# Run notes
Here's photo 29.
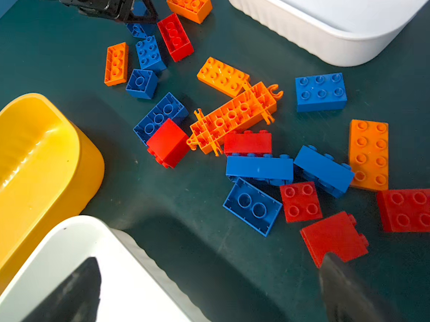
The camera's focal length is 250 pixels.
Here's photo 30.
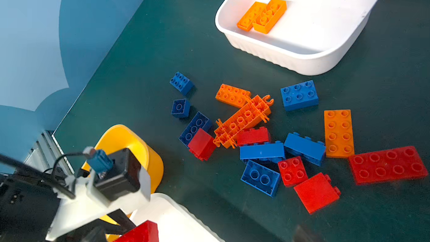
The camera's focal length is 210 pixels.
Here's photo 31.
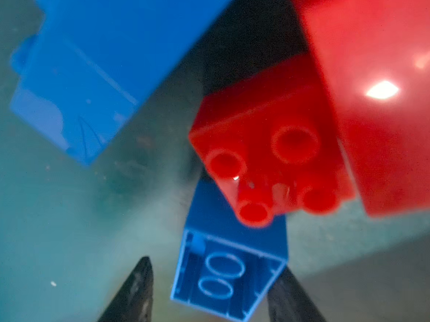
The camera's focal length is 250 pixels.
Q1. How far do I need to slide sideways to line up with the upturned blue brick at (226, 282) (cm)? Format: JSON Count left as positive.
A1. {"left_cm": -0.8}

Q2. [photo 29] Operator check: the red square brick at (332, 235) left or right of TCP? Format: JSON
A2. {"estimate": "right"}

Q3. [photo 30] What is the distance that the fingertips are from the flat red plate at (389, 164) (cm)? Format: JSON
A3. {"estimate_cm": 26.9}

